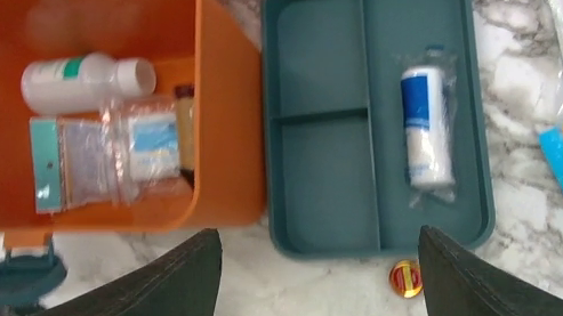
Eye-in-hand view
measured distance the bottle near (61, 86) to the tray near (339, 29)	9.0 inches
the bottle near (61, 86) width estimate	1.7 inches
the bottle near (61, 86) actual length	4.3 inches
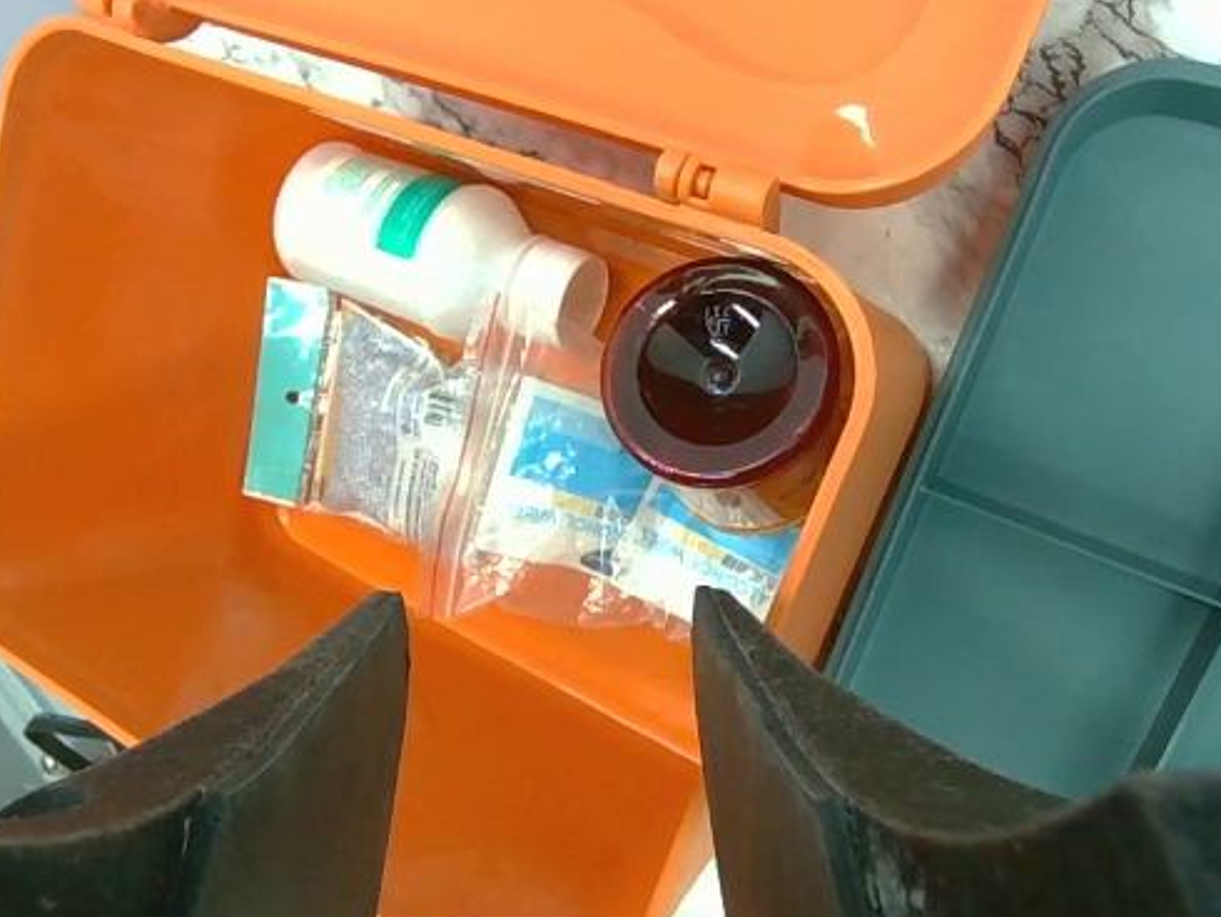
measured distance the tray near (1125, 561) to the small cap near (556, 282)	6.5 inches
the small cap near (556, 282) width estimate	1.1 inches
